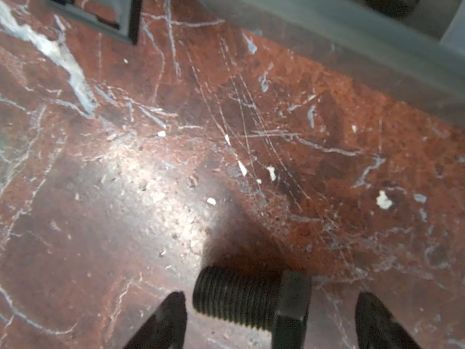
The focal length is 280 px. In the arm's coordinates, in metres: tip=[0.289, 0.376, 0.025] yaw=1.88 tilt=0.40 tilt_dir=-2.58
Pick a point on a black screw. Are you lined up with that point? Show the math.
Black screw: at (250, 306)
Where the gripper would land: (264, 305)
Gap right in the image ≈ -0.005 m
Gap up in the image ≈ 0.002 m
Image right, in the arm's axes = (cos(yaw), sin(yaw)) = (cos(1.88), sin(1.88)) = (-0.304, 0.953)
Image up, in the arm's axes = (-sin(yaw), cos(yaw)) = (-0.953, -0.304)
Move = gap right × image right + gap up × image up = -0.005 × (-0.304, 0.953) + 0.002 × (-0.953, -0.304) = (0.000, -0.005) m
Target = tip + move = (0.289, 0.376) + (0.000, -0.005) = (0.289, 0.371) m
Length of the move = √(0.000² + (-0.005)²) = 0.005 m
Lined up (within 0.02 m)? 0.005 < 0.02, so yes
